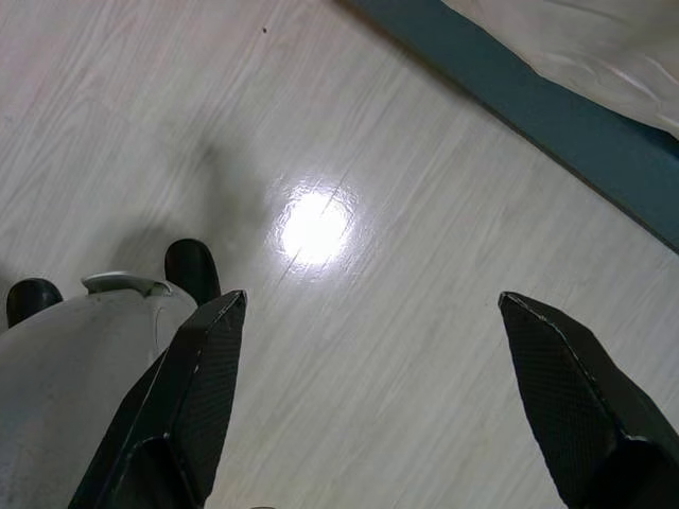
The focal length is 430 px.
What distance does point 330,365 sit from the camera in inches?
25.04

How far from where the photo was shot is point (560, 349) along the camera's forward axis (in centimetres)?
8.2

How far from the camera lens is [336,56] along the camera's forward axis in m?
0.601

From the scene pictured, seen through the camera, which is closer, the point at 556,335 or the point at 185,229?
the point at 556,335

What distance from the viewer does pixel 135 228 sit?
585 mm

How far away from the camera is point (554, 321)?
0.088 meters

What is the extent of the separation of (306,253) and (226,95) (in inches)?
9.55

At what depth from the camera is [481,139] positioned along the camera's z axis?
24.92 inches

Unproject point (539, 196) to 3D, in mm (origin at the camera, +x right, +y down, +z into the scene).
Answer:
(299, -79, 650)

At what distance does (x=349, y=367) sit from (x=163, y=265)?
0.993 ft

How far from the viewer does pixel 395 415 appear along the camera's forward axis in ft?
2.140

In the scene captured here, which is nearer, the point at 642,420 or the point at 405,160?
the point at 642,420

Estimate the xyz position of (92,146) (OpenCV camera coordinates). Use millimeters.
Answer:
(-330, -135, 569)

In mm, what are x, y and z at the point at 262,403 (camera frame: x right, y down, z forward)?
(-115, 226, 629)

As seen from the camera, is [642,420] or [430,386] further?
[430,386]

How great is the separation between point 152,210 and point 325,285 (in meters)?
0.261

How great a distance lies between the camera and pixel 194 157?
1.927ft

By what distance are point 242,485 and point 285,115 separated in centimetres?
54.1

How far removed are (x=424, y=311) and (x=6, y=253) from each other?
1.906 ft

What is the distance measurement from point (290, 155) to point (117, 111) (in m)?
0.234

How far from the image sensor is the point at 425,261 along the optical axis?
640 mm
